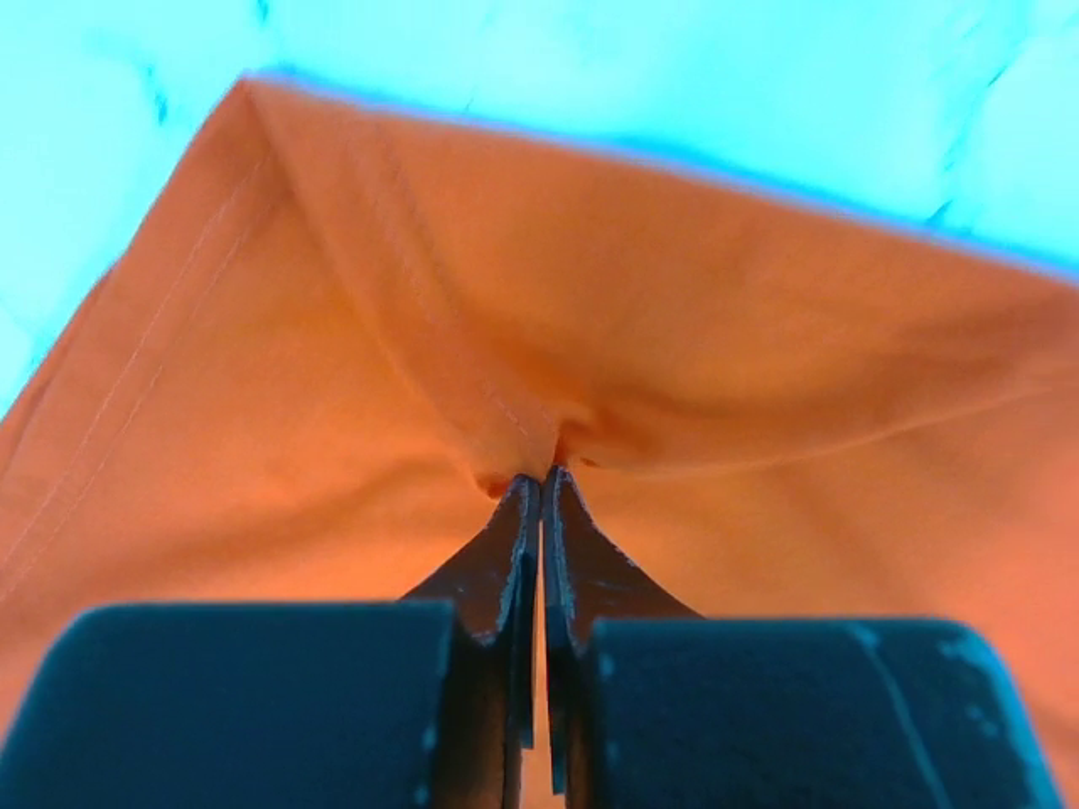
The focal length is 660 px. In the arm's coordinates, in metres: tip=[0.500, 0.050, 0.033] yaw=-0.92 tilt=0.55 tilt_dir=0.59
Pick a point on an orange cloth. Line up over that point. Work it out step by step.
Orange cloth: at (368, 312)
Going straight down, the gripper lands at: (540, 470)
Gap right in the picture ≈ -0.038 m
Gap up in the picture ≈ 0.039 m
Picture right, in the arm's axes = (cos(yaw), sin(yaw)) = (cos(-0.92), sin(-0.92)) = (0.606, -0.796)
Picture up, in the arm's axes = (-sin(yaw), cos(yaw)) = (0.796, 0.606)
Move = gap right · picture right + gap up · picture up = -0.038 · (0.606, -0.796) + 0.039 · (0.796, 0.606) = (0.008, 0.054) m
Target = tip + move = (0.500, 0.050) + (0.008, 0.054) = (0.508, 0.104) m
Length of the move = √(0.008² + 0.054²) = 0.055 m
Already lined up (within 0.02 m)? 0.055 ≥ 0.02, so no
